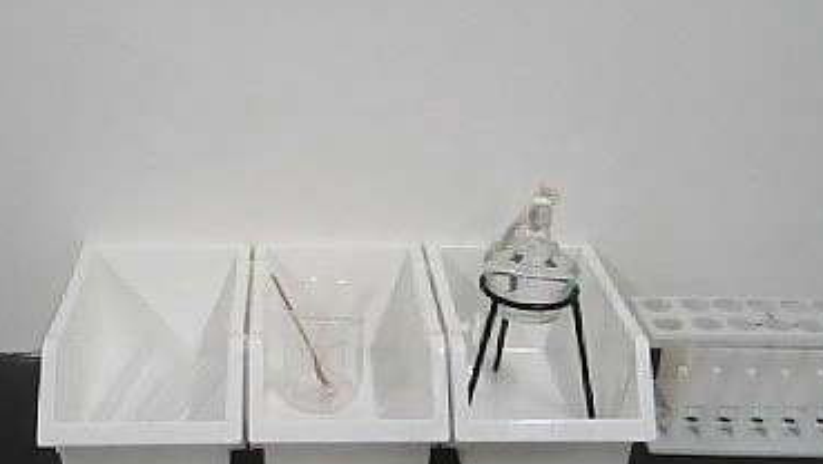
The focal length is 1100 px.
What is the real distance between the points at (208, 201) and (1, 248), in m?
0.196
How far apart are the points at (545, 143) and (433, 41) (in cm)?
13.7
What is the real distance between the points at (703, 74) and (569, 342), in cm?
26.9
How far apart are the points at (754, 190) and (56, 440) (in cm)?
65.6
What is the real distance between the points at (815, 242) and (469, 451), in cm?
42.9
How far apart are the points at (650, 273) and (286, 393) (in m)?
0.362
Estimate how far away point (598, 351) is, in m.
0.928
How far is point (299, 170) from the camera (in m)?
0.990
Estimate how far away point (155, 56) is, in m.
0.944
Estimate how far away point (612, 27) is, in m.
0.943
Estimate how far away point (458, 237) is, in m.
1.013
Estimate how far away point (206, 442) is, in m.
0.835
